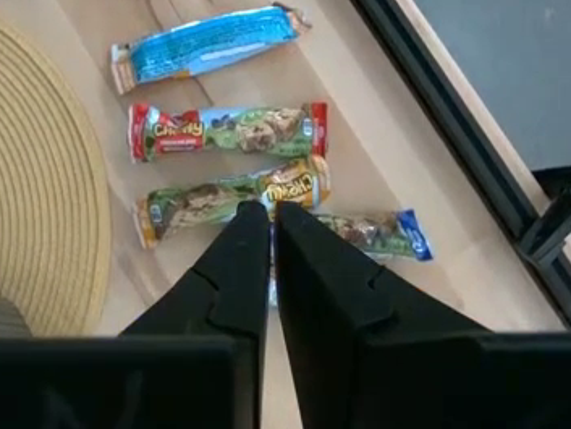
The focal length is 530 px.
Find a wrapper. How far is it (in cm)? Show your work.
Position in the image: (207, 44)
Edge pixels: (113, 71), (304, 17)
Size in the image = √((304 − 113)² + (71 − 17)²) = 198 px
True size ≈ 13.6 cm
Depth = focal length × true size ÷ size in the image = 530 × 13.6 ÷ 198 = 36.4 cm
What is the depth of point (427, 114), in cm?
37.5
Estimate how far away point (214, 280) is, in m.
0.071
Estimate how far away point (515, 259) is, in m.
0.362
